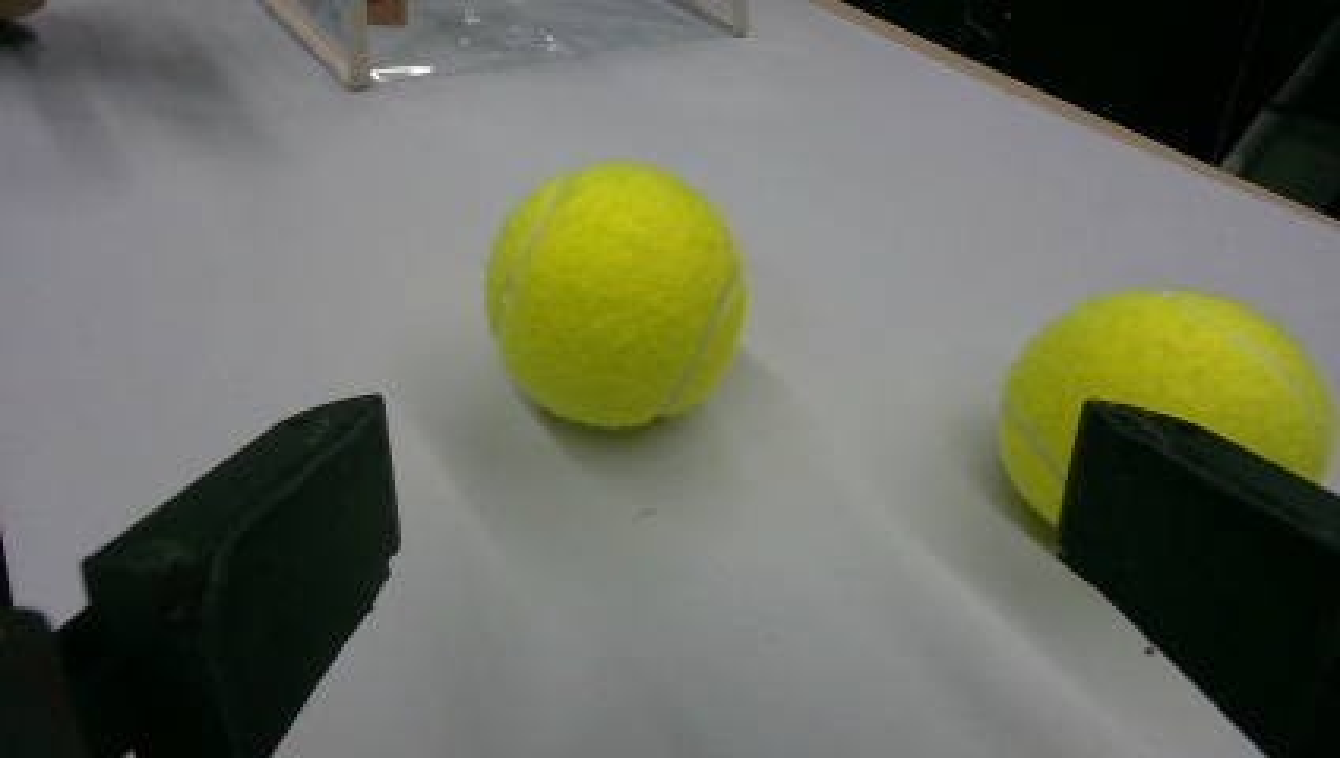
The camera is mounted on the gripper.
width of the tennis ball at (617, 276):
5.9 cm
the tennis ball at (617, 276) depth (from camera):
14.7 cm
